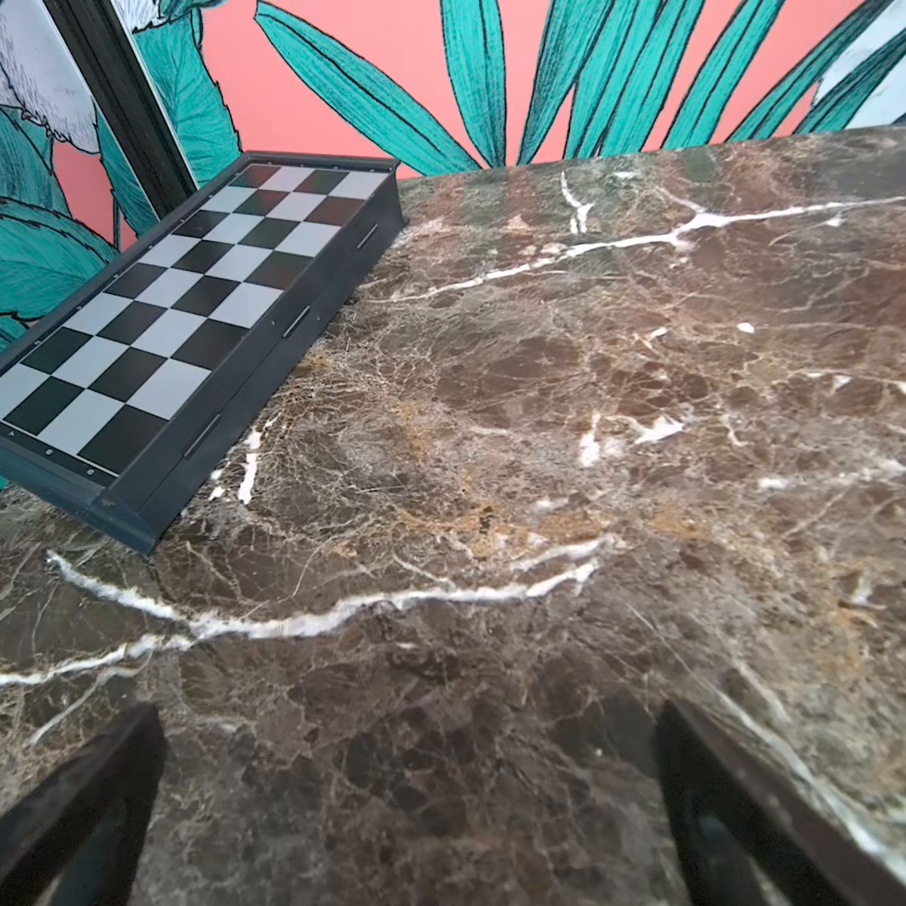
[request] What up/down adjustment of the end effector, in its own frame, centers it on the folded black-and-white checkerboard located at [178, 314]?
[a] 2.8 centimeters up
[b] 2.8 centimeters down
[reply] a
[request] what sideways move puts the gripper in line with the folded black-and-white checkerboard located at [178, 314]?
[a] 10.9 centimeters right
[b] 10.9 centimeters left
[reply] b
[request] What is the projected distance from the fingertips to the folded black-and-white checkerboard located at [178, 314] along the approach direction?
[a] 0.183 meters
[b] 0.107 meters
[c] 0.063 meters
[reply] a
